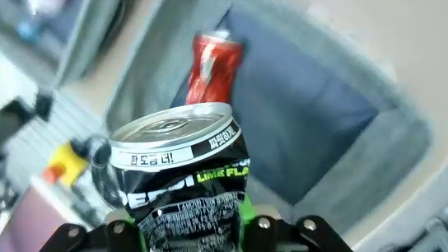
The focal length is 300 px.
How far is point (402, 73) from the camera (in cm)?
26.5
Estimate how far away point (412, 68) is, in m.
0.258
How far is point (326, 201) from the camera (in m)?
0.317
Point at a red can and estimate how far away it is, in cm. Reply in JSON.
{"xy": [218, 53], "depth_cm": 28.4}
